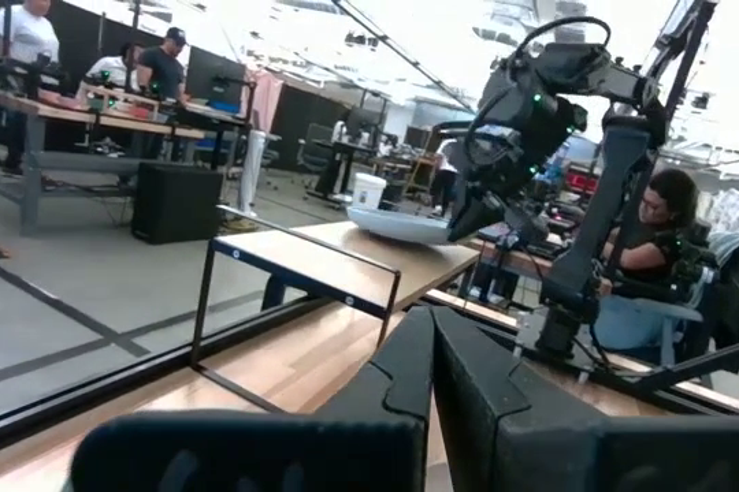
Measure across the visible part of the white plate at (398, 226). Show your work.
True span ≈ 14.1 cm
Edges: (349, 217), (447, 235)
Span in the image = √((447 − 349)² + (235 − 217)²) = 100 px
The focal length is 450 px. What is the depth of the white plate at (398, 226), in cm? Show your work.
Depth = focal length × true span ÷ span in the image = 450 × 14.1 ÷ 100 = 63.5 cm
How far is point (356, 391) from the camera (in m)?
0.064
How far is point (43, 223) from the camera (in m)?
3.133
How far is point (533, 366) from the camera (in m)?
0.716
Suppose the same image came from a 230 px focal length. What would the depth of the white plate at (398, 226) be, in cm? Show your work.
Depth = focal length × true span ÷ span in the image = 230 × 14.1 ÷ 100 = 32.4 cm
